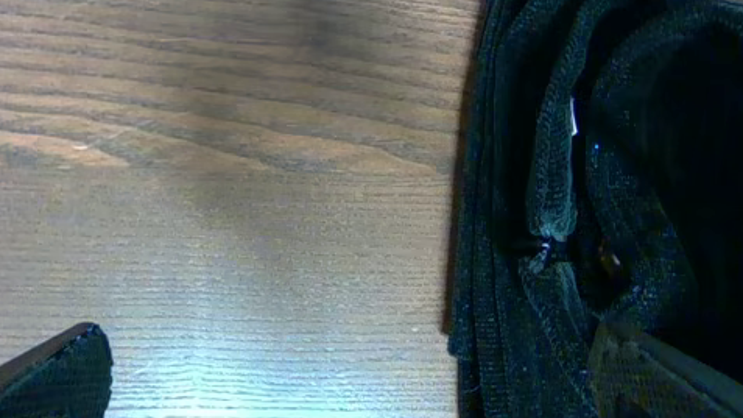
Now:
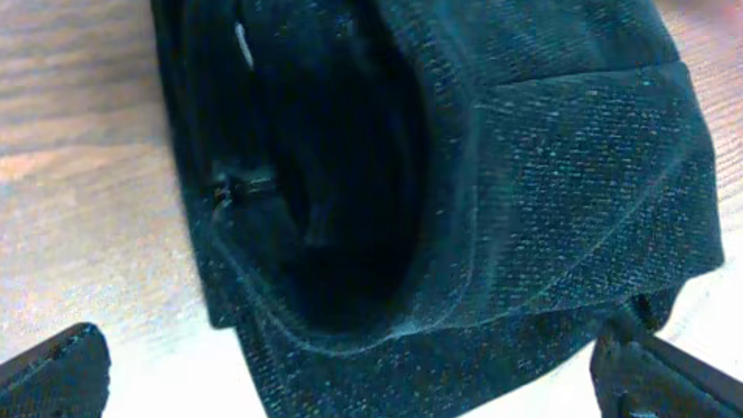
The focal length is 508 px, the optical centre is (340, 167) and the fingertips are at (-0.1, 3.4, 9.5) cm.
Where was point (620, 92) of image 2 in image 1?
out of view
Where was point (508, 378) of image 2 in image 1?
out of view
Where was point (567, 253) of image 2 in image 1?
out of view
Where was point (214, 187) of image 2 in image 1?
[537, 238]
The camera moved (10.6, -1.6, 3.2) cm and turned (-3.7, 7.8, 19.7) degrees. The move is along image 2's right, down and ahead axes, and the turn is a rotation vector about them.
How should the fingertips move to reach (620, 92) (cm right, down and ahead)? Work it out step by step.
Same point in image 1: out of view, so can't triangulate
Estimated depth: about 21.3 cm
Right of the camera = (x - centre x) * depth / focal length = (620 - 340) * 21.3 / 508 = 11.7 cm
Down from the camera = (y - centre y) * depth / focal length = (92 - 167) * 21.3 / 508 = -3.1 cm
Offset = (right, down, depth) - fingertips = (11.7, -3.1, 21.3) - (-0.1, 3.4, 9.5) = (11.8, -6.5, 11.8) cm
Would the fingertips close on that exact spot? no
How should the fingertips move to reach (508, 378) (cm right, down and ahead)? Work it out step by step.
Same point in image 1: out of view, so can't triangulate
Estimated depth: about 27.1 cm
Right of the camera = (x - centre x) * depth / focal length = (508 - 340) * 27.1 / 508 = 9.0 cm
Down from the camera = (y - centre y) * depth / focal length = (378 - 167) * 27.1 / 508 = 11.3 cm
Offset = (right, down, depth) - fingertips = (9.0, 11.3, 27.1) - (-0.1, 3.4, 9.5) = (9.1, 7.9, 17.6) cm
Would the fingertips close on that exact spot? no
